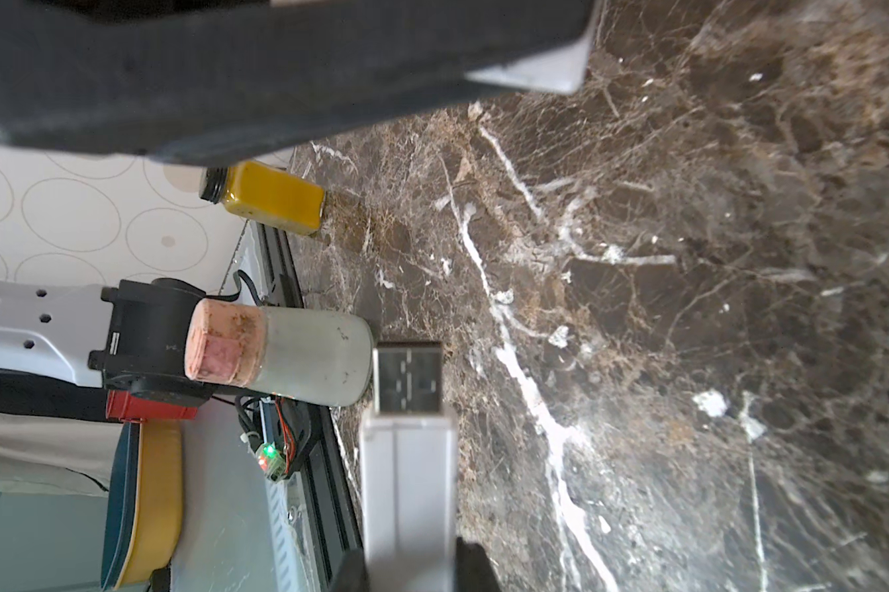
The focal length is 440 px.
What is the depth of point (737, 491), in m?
0.137
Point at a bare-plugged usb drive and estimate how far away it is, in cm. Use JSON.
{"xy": [408, 434], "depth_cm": 8.0}
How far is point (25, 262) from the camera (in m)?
0.591
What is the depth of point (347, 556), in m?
0.089
